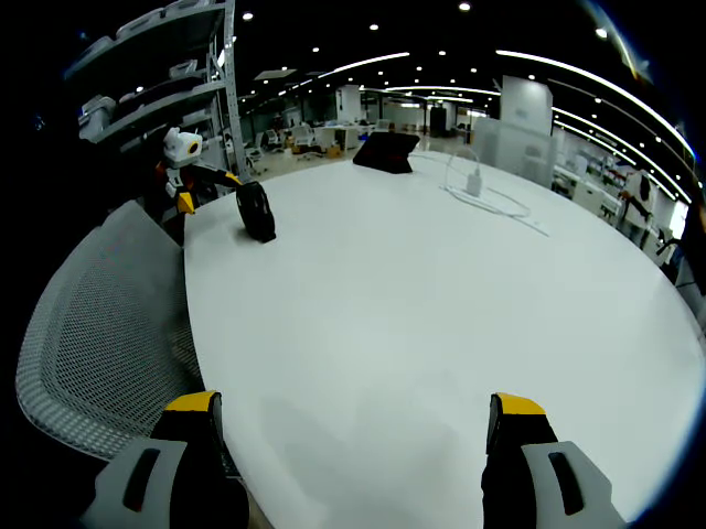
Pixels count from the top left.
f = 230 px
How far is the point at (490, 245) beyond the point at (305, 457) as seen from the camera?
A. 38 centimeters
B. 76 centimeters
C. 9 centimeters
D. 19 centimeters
D.

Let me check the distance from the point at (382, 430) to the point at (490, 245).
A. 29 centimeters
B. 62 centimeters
A.

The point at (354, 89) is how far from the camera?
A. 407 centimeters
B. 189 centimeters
A.

